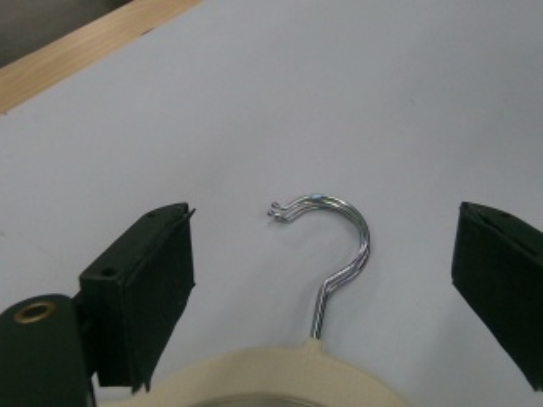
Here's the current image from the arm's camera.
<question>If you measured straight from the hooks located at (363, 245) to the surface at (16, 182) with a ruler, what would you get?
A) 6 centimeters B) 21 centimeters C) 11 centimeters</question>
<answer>B</answer>
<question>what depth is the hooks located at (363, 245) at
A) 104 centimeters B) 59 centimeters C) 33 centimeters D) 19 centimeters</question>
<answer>D</answer>
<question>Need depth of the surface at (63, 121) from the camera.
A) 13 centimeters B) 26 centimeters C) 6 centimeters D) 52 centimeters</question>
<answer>B</answer>
